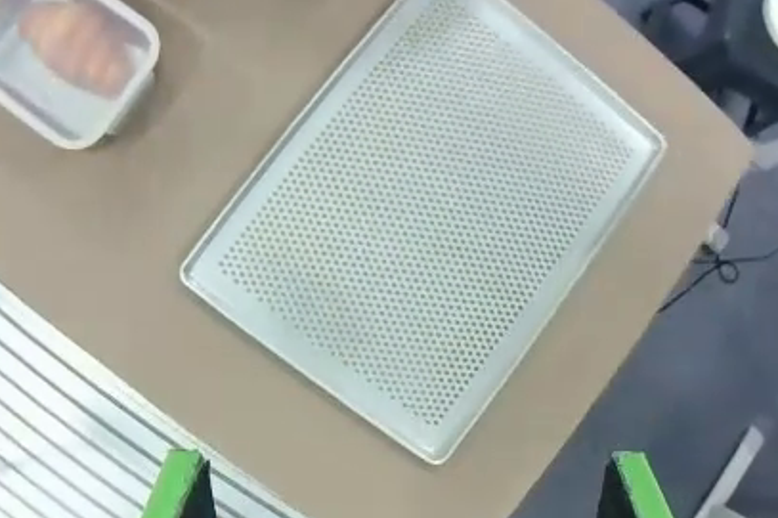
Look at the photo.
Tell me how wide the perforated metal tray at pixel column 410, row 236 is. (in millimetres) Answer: 308 millimetres
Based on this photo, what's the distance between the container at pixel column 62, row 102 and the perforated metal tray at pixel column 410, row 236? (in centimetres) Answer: 36.1 centimetres
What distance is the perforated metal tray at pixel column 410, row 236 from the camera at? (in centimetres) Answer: 64.7 centimetres
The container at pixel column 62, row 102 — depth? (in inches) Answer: 23.4 inches
